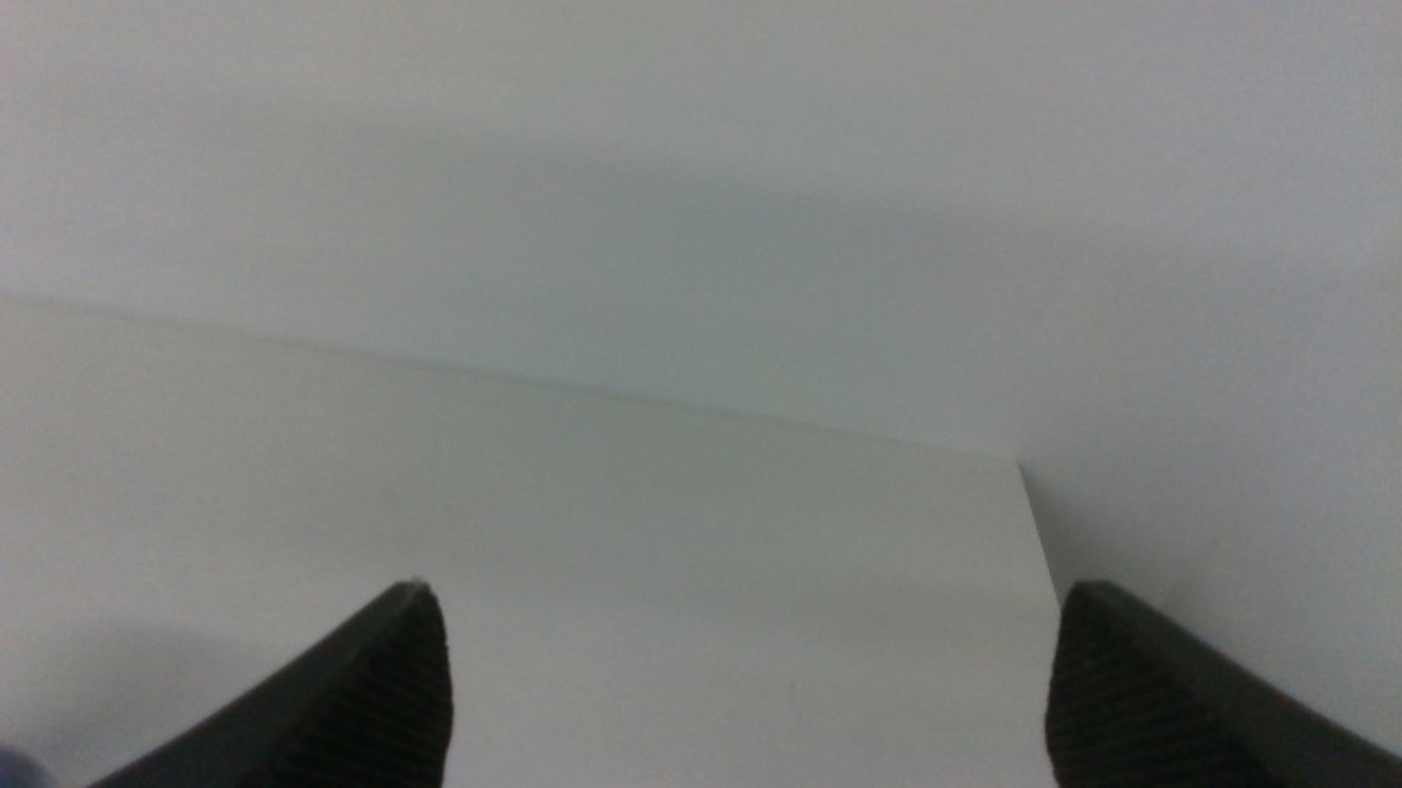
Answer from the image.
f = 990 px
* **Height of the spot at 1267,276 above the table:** 0.158 m
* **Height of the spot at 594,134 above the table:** 0.180 m
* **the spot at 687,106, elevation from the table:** 0.205 m
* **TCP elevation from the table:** 0.287 m
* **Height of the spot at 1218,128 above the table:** 0.237 m
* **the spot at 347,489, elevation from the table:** 0.000 m
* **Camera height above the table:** 0.379 m
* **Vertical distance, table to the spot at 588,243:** 0.111 m
